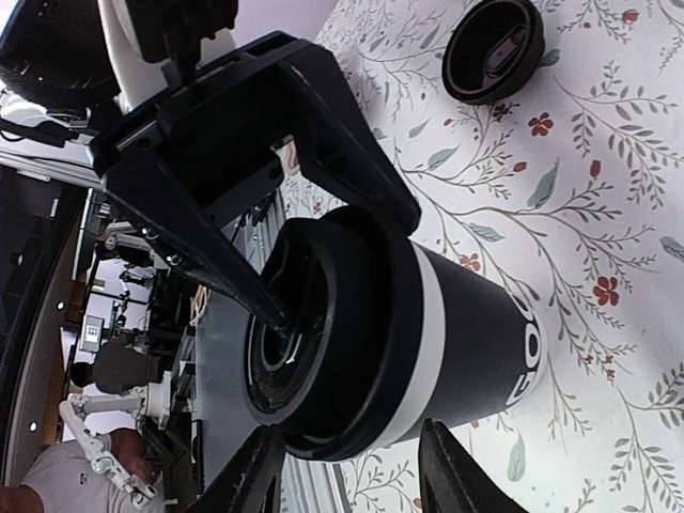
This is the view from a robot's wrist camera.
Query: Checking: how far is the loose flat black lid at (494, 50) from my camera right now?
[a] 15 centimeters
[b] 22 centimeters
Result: [b]
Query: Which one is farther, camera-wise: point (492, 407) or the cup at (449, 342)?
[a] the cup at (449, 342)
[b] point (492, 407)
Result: [b]
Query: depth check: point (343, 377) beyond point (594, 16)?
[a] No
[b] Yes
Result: [a]
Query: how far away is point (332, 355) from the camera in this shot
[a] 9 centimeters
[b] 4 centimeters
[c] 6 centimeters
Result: [a]
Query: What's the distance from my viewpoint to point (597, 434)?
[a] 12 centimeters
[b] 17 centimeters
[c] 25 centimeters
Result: [a]
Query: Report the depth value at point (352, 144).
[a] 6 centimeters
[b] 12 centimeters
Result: [b]
